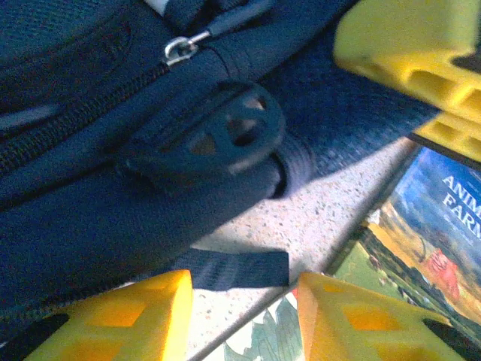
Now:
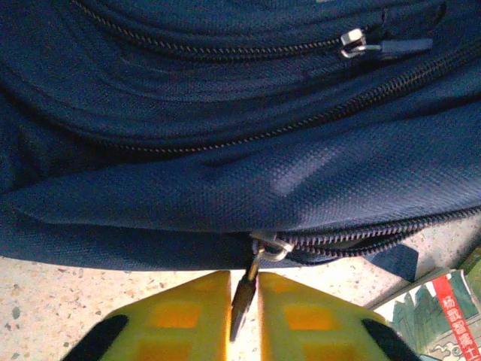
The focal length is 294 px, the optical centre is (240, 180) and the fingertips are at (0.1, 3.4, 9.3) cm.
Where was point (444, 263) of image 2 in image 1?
[317, 264]
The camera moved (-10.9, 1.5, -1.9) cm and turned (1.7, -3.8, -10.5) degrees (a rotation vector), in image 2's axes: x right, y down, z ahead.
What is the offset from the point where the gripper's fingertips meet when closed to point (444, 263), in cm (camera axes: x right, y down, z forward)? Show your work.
In image 1: (317, 264)
Lens distortion: small
Without the rotation = (317, 264) rotated by (-1.7, 3.8, 10.5) degrees = (321, 290)
Parallax in x = 321 − 444 = -123 px
Pixels from centre = 321 − 240 = 81 px
Depth = (focal length × move right − pixels from centre × move ahead) ÷ parallax = (294 × (-10.9) − 81 × (-1.9)) ÷ (-123) = (-3204.6 − (-153.9)) ÷ (-123) = -3050.7 ÷ (-123) = 24.8 cm
Right of the camera ≈ 17.5 cm
Down from the camera ≈ 7.2 cm
From the fingertips = (right, down, depth) − fingertips = (17.5, 7.2, 24.8) − (0.1, 3.4, 9.3) = (17.4, 3.8, 15.5) cm
Would closing now pinch that exact spot? no
